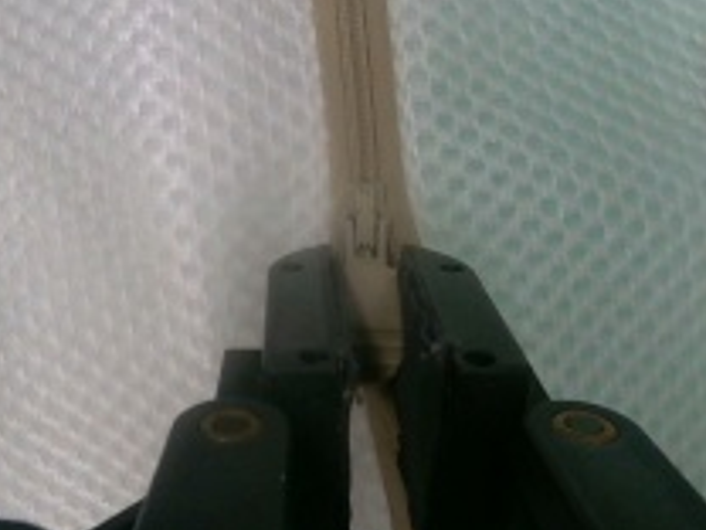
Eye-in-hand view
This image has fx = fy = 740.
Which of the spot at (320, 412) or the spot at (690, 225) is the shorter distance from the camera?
the spot at (320, 412)
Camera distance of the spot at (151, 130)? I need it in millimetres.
131 mm
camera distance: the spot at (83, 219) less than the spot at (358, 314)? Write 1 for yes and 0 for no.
0
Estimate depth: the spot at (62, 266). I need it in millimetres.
131 mm
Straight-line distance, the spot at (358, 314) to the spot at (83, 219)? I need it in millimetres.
59 mm
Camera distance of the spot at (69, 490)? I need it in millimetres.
129 mm
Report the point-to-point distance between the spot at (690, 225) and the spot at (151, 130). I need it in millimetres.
100 mm
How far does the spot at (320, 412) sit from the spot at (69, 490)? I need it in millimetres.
76 mm
